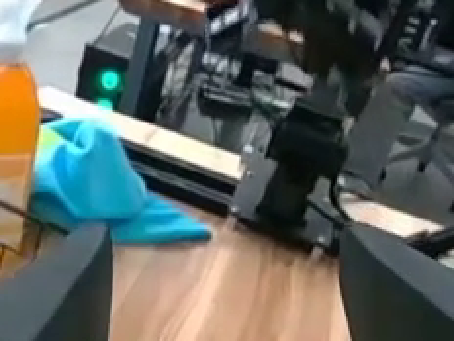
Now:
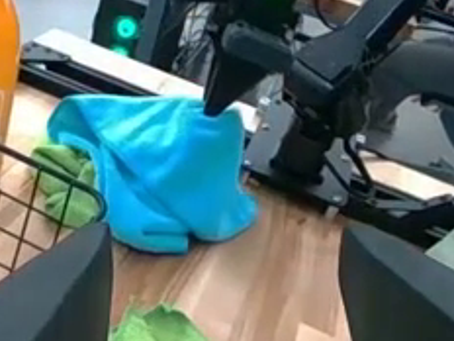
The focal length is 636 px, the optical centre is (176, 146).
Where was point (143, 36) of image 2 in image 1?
[127, 88]
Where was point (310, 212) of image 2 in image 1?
[297, 253]
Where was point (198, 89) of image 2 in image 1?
[183, 139]
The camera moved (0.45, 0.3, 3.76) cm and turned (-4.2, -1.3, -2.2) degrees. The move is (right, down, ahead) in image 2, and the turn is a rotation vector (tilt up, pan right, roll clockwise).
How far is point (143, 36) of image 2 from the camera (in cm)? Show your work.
In image 1: (127, 88)
Lens distortion: small
Without the rotation = (127, 88) rotated by (4.2, 1.3, 2.2) degrees = (144, 39)
Parallax in y = 39 - 36 = 3 px, too small to triangulate
Depth ≈ 214.7 cm
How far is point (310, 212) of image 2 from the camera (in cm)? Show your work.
In image 1: (297, 253)
Lens distortion: small
Without the rotation = (297, 253) rotated by (4.2, 1.3, 2.2) degrees = (307, 211)
Parallax in x = 307 - 310 = -3 px, too small to triangulate
Depth ≈ 72.6 cm
